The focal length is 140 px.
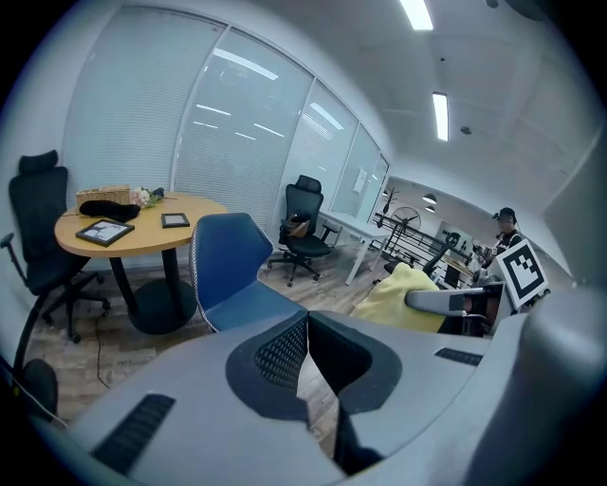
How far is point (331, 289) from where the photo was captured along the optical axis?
162.3 centimetres

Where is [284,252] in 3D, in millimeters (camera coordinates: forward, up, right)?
(2020, -150, -292)

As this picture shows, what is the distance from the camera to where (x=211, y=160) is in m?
1.009

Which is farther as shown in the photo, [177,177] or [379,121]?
[379,121]

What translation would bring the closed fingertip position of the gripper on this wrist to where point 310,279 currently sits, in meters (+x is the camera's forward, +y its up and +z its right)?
(1.597, -0.399, 0.066)

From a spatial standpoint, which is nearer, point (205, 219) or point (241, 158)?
point (205, 219)

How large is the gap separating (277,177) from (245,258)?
117.3 cm

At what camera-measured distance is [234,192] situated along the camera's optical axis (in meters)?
1.279

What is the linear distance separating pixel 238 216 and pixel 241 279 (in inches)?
12.19

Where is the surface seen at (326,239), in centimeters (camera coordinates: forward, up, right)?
(274.5, 5.4, 43.0)

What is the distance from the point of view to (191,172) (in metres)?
0.939

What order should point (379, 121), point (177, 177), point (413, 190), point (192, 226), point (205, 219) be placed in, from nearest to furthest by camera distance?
point (205, 219) → point (192, 226) → point (177, 177) → point (379, 121) → point (413, 190)

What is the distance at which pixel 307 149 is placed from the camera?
5.163 ft

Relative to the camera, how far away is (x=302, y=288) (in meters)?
1.515

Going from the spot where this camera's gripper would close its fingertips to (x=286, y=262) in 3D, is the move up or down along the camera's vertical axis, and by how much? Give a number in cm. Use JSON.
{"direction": "down", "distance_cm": 19.5}

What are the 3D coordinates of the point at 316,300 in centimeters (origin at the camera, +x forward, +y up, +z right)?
(140.0, -59.4, 12.0)

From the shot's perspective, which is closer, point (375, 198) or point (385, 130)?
point (385, 130)

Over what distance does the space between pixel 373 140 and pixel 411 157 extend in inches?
63.11

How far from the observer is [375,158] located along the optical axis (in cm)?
267.0

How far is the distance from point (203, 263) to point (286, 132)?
60.43 inches

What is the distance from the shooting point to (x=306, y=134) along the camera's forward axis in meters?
1.461

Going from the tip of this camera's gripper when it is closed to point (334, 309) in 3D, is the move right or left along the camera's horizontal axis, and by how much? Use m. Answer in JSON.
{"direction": "right", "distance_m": 0.288}

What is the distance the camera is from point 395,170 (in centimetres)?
330.5

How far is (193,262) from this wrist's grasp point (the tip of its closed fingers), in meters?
0.462

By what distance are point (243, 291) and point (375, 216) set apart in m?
3.990

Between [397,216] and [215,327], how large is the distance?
4.076 metres

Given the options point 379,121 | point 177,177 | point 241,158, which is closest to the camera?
point 177,177
